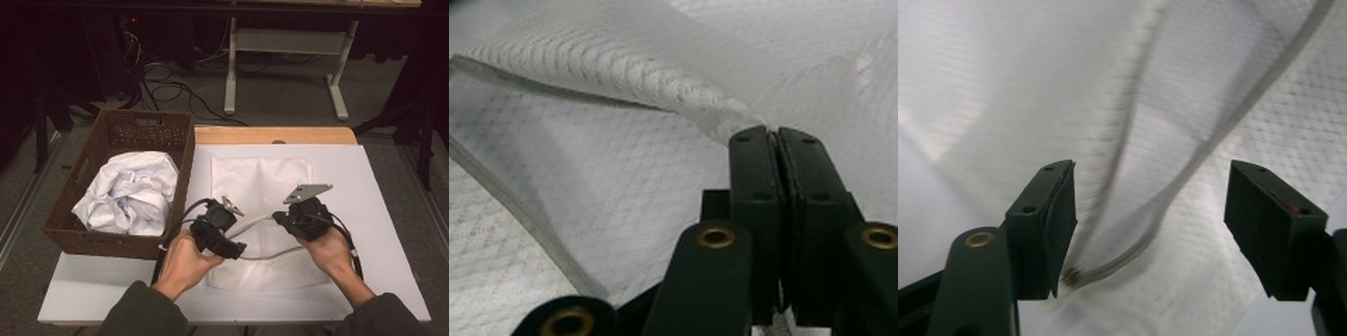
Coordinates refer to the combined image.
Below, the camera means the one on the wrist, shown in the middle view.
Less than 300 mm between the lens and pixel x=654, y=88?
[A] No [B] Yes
[B]
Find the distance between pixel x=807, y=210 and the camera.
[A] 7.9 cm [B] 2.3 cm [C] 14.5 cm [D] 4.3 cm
[A]
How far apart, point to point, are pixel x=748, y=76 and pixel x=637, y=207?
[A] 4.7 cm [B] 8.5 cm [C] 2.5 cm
[B]
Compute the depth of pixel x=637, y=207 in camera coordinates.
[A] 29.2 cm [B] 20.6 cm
[B]
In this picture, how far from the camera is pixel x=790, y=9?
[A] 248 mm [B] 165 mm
[A]
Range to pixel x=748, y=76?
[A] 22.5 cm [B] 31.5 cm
[A]
